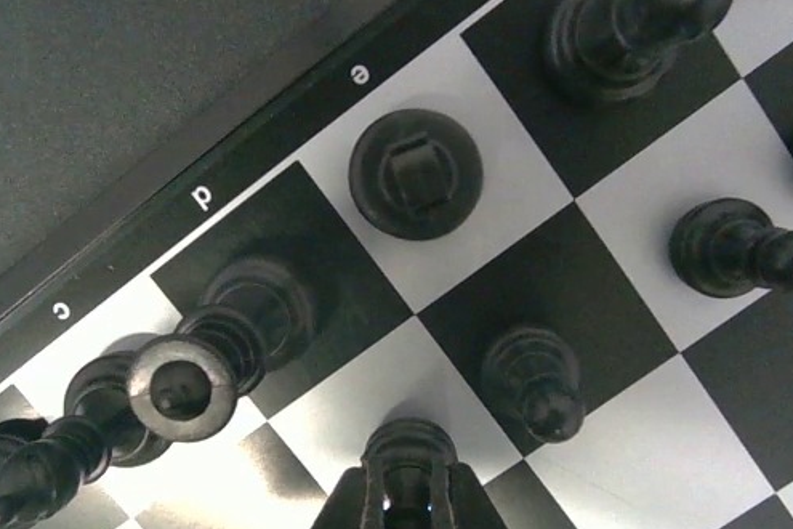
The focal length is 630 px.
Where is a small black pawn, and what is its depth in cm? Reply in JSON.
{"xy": [726, 250], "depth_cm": 9.1}
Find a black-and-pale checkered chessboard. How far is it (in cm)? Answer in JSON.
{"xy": [720, 520], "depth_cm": 10.9}
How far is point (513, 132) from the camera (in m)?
0.10
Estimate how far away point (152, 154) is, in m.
0.10
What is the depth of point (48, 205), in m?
0.12
